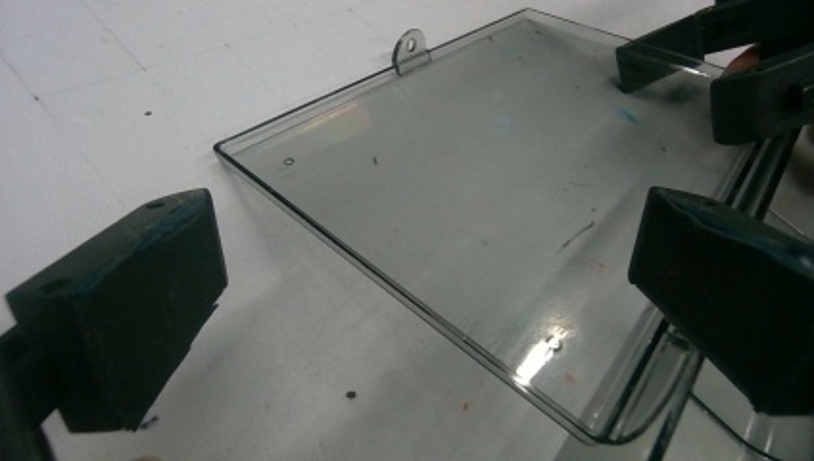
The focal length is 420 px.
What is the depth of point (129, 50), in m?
0.141
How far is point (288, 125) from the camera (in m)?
0.143
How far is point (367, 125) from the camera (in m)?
0.153
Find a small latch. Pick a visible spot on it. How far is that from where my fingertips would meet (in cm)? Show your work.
Where the fingertips would meet: pixel (425, 212), depth ≈ 10.8 cm
Small latch: pixel (411, 54), depth ≈ 18.1 cm
Forward = object depth - fingertip depth = 18.1 - 10.8 = 7.3 cm
Right of the fingertips ≈ -0.3 cm
Down from the fingertips ≈ -7.2 cm
Distance = √(forward² + right² + down²) = √(7.3² + (-0.3)² + (-7.2)²) = 10.3 cm
